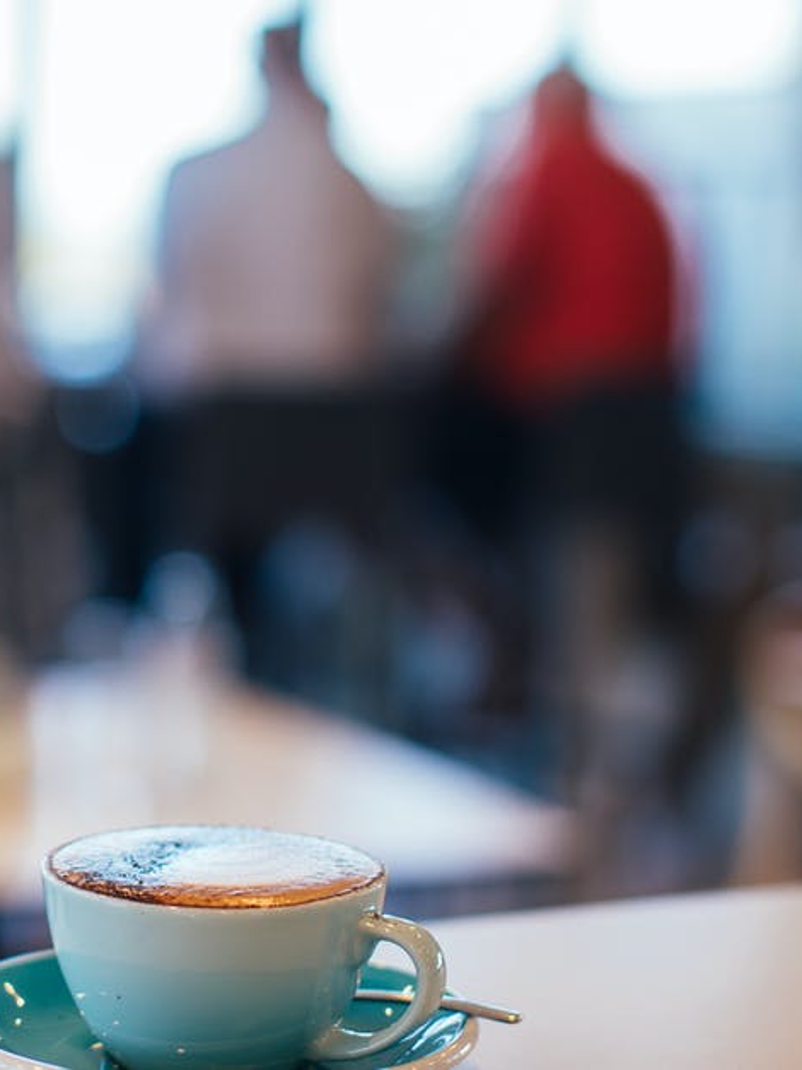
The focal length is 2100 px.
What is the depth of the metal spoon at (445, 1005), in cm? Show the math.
Edges: (355, 991), (523, 1017)
Physical size across the line of sight: about 5.5 cm
Size in pixels = sqrt((523 - 355)^2 + (1017 - 991)^2) = 170 px
Distance from the camera = focal length * physical size / size in pixels = 2100 * 5.5 / 170 = 67.9 cm
